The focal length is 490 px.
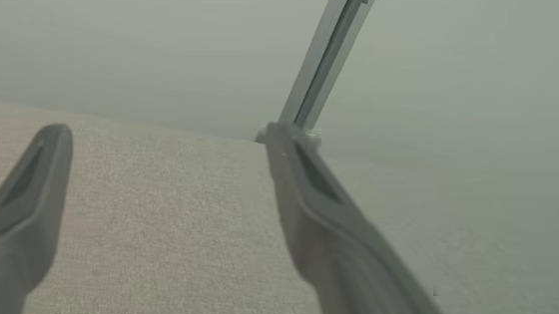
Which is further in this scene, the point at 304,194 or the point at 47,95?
the point at 47,95

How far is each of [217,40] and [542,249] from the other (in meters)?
0.459

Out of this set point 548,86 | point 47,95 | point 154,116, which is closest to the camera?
point 47,95

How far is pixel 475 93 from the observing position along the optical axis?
91.5cm

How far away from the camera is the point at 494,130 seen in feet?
3.195

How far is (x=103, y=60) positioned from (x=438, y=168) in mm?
653

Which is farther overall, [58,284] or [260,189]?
[260,189]

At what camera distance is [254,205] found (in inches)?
15.55

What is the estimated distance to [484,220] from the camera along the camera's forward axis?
0.531 meters

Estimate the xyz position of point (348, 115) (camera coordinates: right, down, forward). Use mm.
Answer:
(115, -73, 873)

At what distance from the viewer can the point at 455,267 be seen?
43.2 centimetres

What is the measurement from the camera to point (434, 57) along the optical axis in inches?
33.49

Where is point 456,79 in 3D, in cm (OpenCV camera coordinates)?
(29.4, -13.4, 88.8)

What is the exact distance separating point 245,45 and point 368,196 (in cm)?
34.6

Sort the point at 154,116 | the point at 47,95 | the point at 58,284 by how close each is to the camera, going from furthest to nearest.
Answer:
the point at 154,116, the point at 47,95, the point at 58,284

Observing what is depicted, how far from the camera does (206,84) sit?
744mm

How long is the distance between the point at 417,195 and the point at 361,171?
0.056 meters

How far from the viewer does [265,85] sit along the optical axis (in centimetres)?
77.7

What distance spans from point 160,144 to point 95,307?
19.3 cm

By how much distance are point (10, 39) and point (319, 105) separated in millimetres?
499

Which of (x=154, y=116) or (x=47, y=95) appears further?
(x=154, y=116)

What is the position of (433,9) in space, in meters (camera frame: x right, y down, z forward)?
(0.237, -0.232, 0.801)

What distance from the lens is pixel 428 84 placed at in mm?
878
